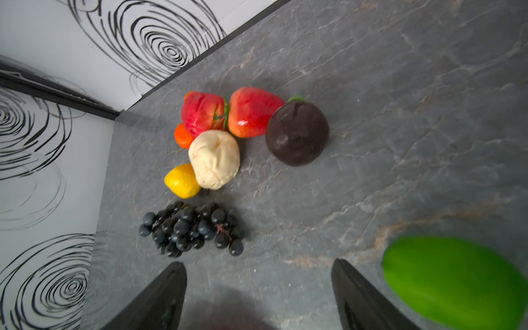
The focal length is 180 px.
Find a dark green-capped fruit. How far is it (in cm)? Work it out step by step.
Location: (297, 131)
Edge pixels: (275, 155), (320, 110)
Span in pixels = √((320 - 275)² + (155 - 110)²) = 64 px
Actual span ≈ 5.7 cm
Distance = focal length × actual span / span in pixels = 180 × 5.7 / 64 = 16.0 cm
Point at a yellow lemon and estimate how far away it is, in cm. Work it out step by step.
Location: (180, 179)
Edge pixels: (175, 167), (188, 198)
Span in pixels = √((188 - 175)² + (198 - 167)²) = 34 px
Actual span ≈ 4.8 cm
Distance = focal length × actual span / span in pixels = 180 × 4.8 / 34 = 25.4 cm
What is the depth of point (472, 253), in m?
0.104
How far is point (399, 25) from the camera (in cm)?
17.9
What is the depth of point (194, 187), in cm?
28.2
